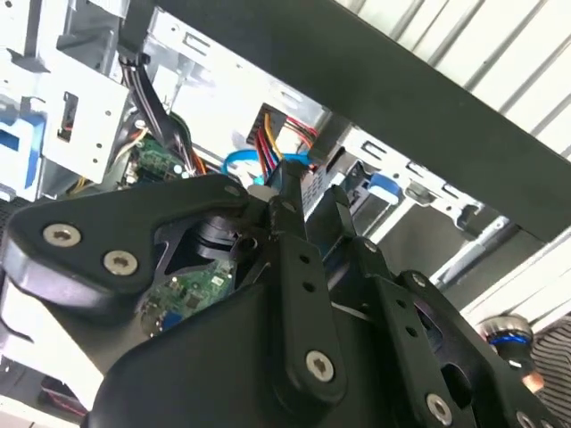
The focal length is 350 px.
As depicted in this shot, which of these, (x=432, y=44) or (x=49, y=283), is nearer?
(x=49, y=283)

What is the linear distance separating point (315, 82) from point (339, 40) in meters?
0.018

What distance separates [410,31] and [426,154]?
181 mm

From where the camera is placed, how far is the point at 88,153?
0.188 m

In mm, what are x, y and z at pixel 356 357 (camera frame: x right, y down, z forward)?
(17, 34, 82)

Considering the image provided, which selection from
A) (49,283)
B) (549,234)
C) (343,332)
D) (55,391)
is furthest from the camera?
(55,391)

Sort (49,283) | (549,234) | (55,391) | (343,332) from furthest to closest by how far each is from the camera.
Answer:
(55,391) → (549,234) → (343,332) → (49,283)

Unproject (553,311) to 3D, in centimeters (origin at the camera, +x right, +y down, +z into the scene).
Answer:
(33.2, 12.4, 43.0)

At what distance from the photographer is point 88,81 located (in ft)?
0.550

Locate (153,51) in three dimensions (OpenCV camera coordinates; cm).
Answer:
(-9.5, -11.7, 25.6)

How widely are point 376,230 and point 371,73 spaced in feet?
0.313

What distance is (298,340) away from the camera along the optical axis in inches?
2.69

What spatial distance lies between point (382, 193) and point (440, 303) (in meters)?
0.082

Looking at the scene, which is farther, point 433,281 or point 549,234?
point 433,281

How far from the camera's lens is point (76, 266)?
66mm

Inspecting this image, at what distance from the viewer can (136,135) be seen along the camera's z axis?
0.318 meters

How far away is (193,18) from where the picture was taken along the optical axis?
0.139 metres

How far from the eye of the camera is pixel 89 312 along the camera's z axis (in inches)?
2.64

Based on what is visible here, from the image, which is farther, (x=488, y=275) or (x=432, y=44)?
(x=432, y=44)

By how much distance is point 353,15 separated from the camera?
133 mm

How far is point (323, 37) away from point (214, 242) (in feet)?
0.297

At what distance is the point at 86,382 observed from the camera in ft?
0.208
